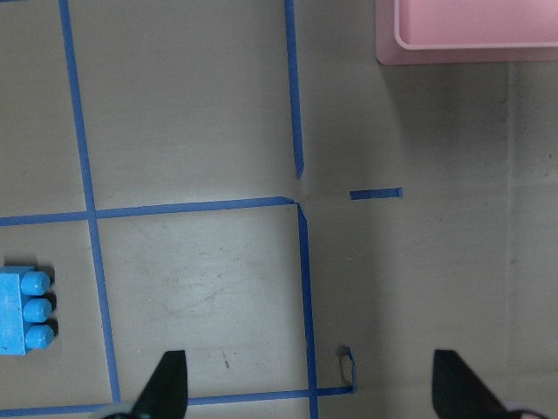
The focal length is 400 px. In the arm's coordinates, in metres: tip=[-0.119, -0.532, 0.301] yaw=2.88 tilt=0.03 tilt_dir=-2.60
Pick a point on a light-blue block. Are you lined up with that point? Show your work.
Light-blue block: at (23, 311)
Spot straight below the gripper: (289, 236)
Error right in the picture ≈ -0.297 m
Error up in the picture ≈ -0.073 m
Picture right, in the arm's axes = (cos(yaw), sin(yaw)) = (cos(2.88), sin(2.88)) = (-0.966, 0.259)
Picture up, in the arm's axes = (-sin(yaw), cos(yaw)) = (-0.259, -0.966)
Move = error right * picture right + error up * picture up = -0.297 * (-0.966, 0.259) + (-0.073) * (-0.259, -0.966) = (0.306, -0.006) m
New position = tip + move = (-0.119, -0.532) + (0.306, -0.006) = (0.187, -0.538) m
Length of the move = sqrt(0.306^2 + (-0.006)^2) = 0.306 m
Lined up (within 0.02 m)? 0.306 >= 0.02, so no
